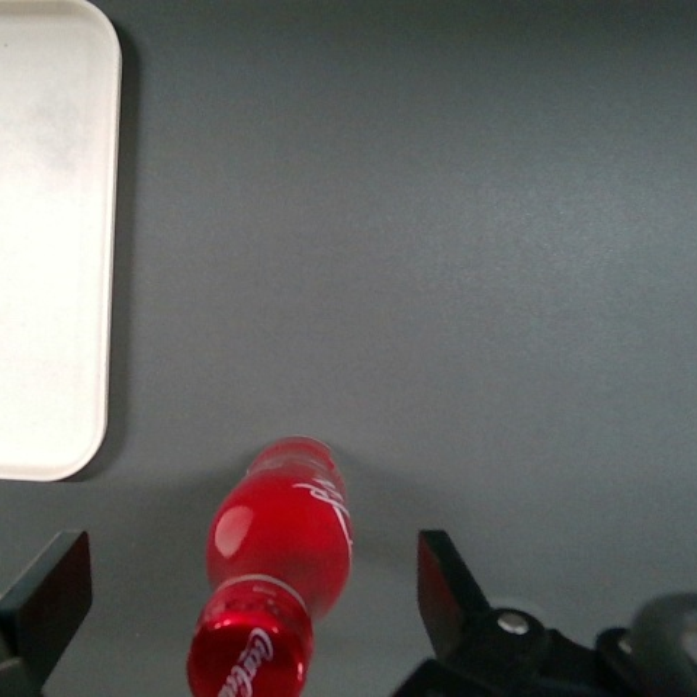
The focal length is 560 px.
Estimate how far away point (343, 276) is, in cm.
30.3
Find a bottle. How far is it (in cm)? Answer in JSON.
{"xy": [280, 536], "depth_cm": 16.9}
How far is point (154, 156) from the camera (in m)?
0.311
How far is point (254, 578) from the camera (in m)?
0.140
